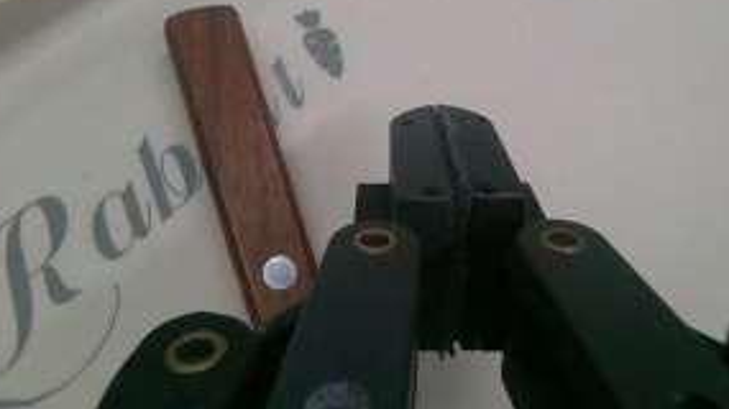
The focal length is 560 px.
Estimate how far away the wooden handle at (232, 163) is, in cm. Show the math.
Actual span ≈ 1.5 cm
Opposite edges: (205, 172), (278, 150)
Apparent span = √((278 - 205)² + (172 - 150)²) = 76 px
Depth = focal length · actual span / apparent span = 560 · 1.5 / 76 = 11.1 cm
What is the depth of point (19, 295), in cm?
10.0
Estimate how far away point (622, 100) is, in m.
0.15
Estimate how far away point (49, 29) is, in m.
0.12
